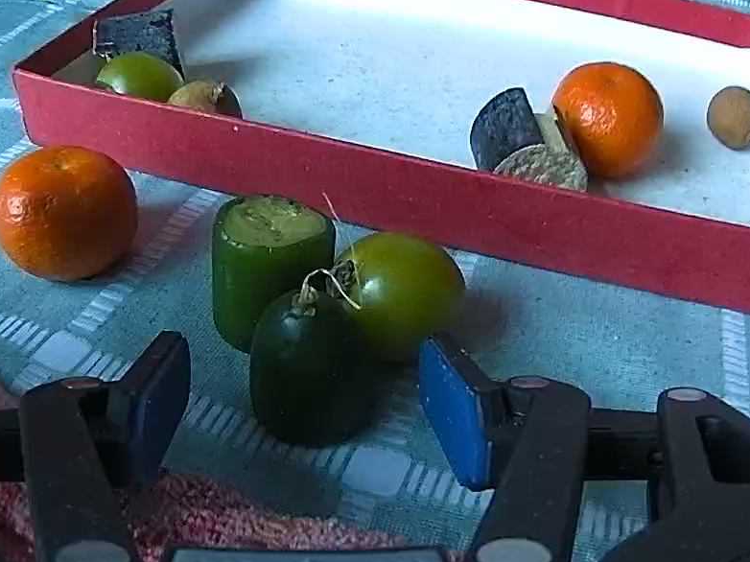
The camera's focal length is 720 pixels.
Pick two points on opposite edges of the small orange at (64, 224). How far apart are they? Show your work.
Physical size ≈ 4.1 cm
Edge pixels: (64, 146), (64, 280)
Size in the image = 280 − 146 = 134 px
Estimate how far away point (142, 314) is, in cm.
20.0
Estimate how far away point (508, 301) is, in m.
0.202
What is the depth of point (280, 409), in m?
0.158
